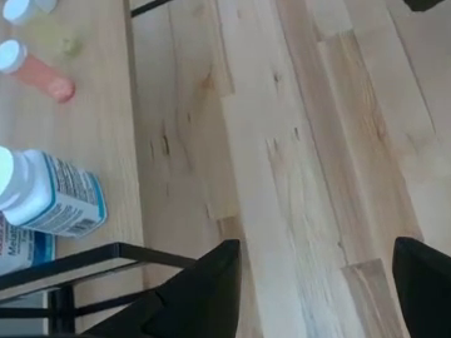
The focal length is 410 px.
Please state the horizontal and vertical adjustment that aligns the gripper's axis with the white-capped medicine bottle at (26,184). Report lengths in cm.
17.3 cm to the left; 3.1 cm down.
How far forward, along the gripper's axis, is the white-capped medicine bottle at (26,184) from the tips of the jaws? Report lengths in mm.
146 mm.
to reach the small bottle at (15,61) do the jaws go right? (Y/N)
N.
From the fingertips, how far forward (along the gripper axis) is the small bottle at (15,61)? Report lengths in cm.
23.4 cm.
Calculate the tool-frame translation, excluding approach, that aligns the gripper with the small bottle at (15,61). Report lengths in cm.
21.9 cm to the left; 4.0 cm up.
